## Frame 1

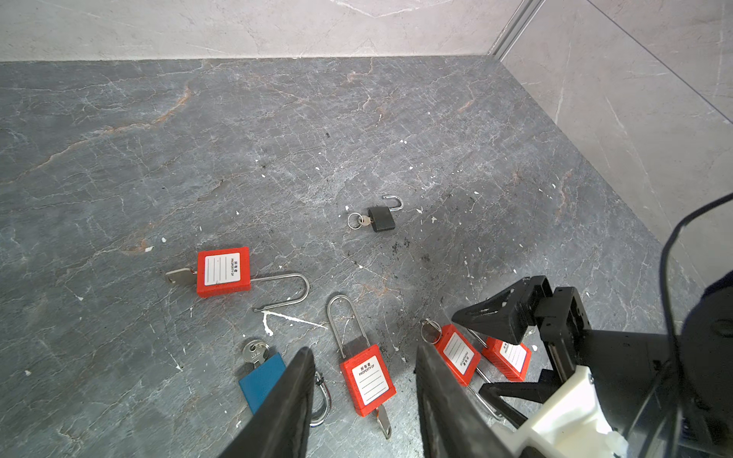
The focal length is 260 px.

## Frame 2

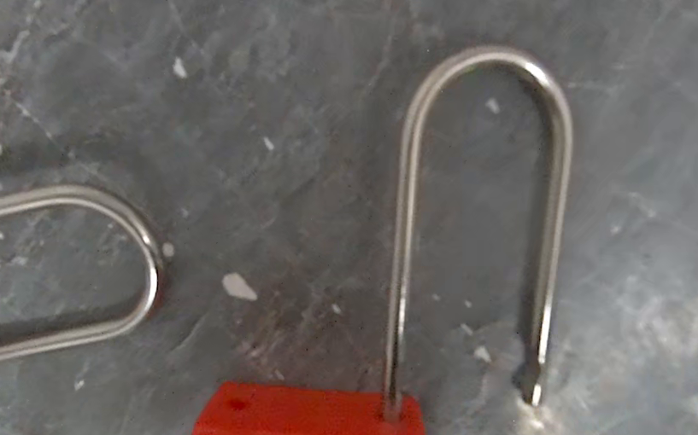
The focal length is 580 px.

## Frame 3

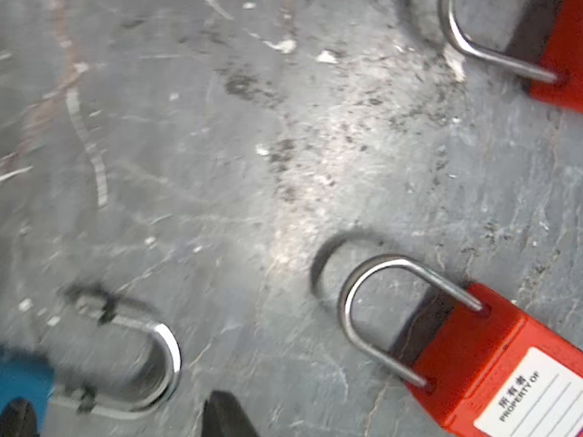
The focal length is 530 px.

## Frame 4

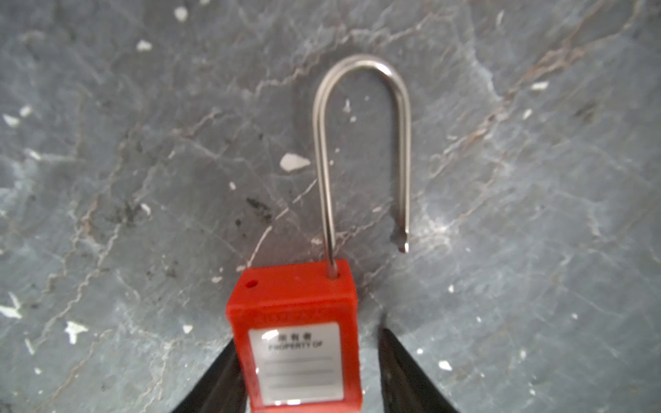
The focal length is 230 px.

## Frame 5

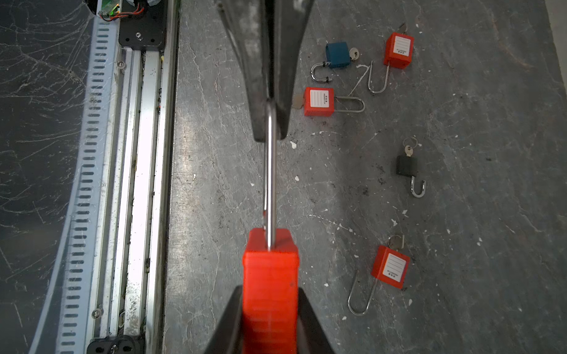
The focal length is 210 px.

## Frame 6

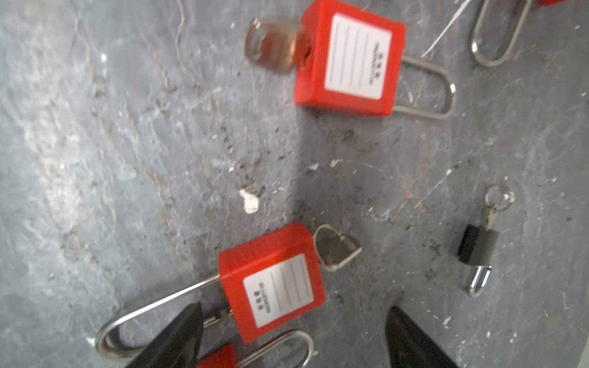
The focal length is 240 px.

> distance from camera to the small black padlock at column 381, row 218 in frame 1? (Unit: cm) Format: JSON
{"estimate_cm": 34.3}
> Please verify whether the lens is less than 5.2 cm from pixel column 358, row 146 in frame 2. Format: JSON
{"estimate": false}
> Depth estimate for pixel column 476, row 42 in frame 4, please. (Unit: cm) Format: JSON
{"estimate_cm": 6.4}
